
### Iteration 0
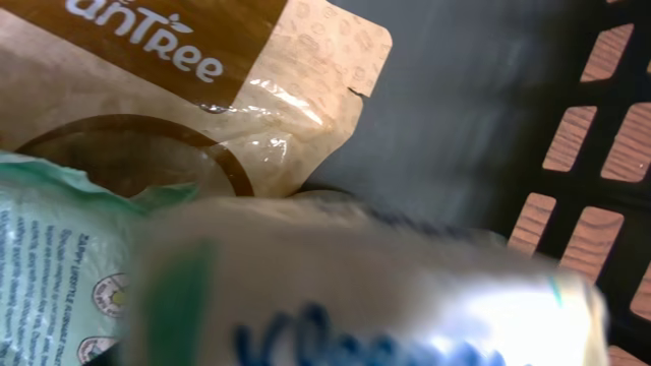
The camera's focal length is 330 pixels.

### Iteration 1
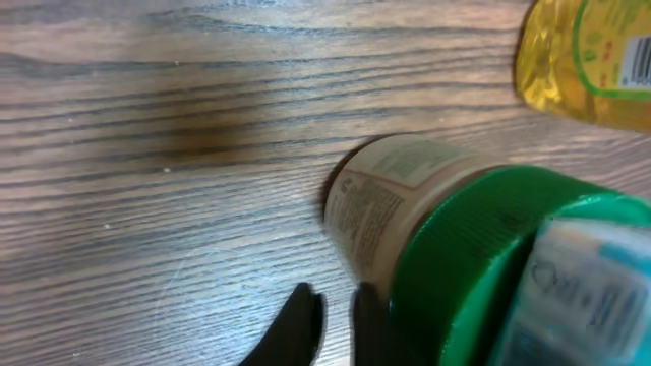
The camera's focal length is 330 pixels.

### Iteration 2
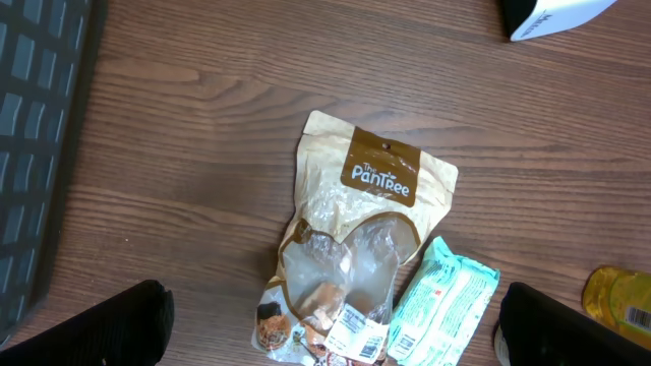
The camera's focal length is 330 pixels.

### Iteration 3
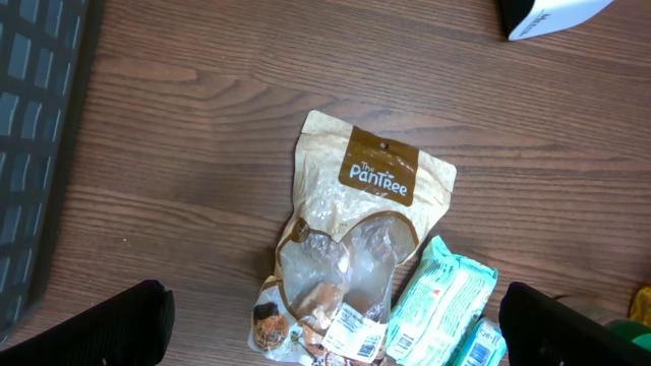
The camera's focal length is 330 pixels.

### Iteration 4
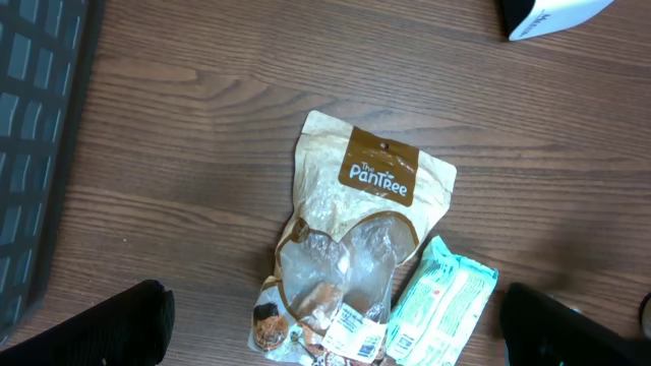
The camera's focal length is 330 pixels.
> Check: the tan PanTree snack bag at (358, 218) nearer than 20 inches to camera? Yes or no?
Yes
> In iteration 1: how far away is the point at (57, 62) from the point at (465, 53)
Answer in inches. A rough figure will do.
About 6 inches
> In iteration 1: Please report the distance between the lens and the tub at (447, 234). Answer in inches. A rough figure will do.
About 3 inches
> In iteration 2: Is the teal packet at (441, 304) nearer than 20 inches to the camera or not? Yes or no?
Yes
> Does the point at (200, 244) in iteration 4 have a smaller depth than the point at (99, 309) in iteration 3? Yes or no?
No
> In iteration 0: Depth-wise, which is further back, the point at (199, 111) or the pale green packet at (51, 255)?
The point at (199, 111)
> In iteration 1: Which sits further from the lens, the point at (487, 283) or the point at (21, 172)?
The point at (21, 172)
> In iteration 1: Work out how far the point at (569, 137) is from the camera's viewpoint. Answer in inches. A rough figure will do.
About 7 inches
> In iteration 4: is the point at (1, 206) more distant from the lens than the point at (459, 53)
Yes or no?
No
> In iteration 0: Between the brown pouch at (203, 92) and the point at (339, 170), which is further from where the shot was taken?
The point at (339, 170)
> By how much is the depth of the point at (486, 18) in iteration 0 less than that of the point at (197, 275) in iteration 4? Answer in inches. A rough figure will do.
7 inches
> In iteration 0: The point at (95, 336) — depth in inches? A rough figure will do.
About 3 inches
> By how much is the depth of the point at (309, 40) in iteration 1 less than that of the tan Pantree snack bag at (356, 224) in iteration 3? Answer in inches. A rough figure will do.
6 inches
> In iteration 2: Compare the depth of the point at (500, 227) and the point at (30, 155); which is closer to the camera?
The point at (30, 155)
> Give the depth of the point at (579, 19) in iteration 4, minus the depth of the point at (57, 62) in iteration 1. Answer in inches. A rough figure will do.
8 inches
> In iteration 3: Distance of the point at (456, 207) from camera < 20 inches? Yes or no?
Yes
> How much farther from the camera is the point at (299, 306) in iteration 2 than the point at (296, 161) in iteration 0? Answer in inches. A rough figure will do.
6 inches
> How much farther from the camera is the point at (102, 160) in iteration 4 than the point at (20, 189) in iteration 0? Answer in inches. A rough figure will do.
9 inches
